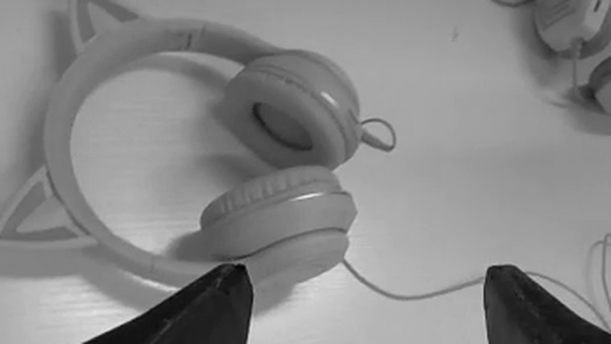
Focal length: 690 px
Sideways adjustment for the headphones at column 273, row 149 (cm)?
7.0 to the left
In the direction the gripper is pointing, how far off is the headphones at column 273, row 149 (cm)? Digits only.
22.5
